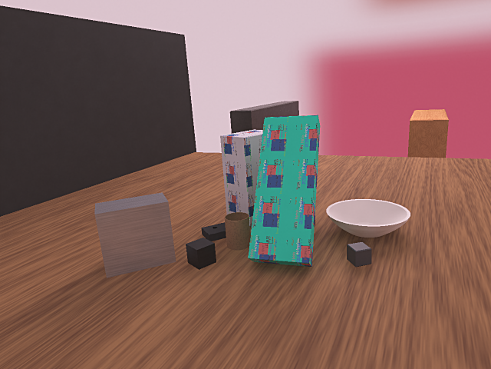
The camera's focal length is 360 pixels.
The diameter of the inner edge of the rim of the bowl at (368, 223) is 4.8 in.
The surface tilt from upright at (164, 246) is 0 degrees.
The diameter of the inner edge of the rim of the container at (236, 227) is 1.4 in.
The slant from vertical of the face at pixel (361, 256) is 0 degrees.
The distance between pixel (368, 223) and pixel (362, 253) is 6.1 in.
